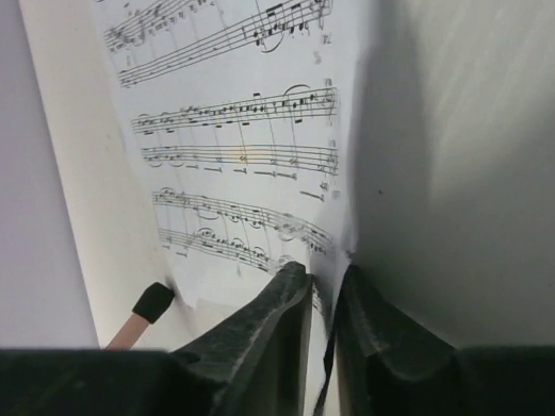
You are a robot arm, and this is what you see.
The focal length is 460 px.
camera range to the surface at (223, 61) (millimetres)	167
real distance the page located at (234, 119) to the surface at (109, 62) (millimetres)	132
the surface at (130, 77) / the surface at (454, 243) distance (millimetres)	201
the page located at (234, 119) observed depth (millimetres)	175
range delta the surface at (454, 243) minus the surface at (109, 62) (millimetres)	-162
